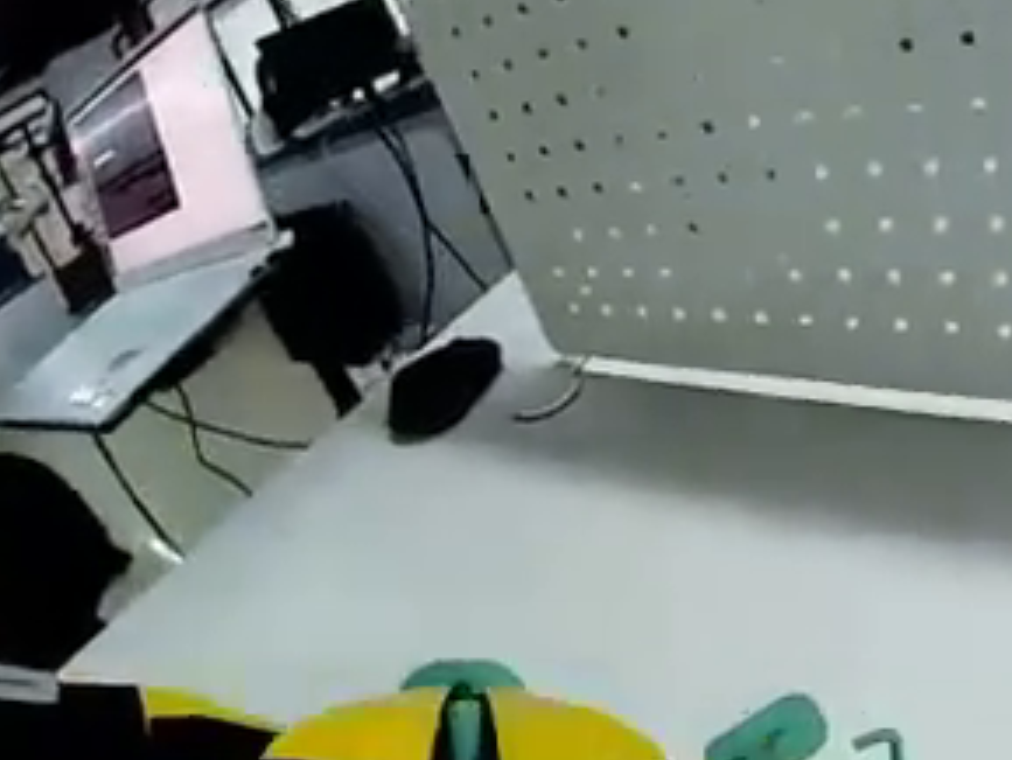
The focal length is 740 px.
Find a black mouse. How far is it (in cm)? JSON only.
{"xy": [432, 394], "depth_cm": 52.5}
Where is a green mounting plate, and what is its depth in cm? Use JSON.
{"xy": [782, 733], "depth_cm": 21.0}
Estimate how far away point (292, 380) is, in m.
2.894
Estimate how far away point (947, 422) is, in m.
0.300
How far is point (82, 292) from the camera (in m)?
4.143
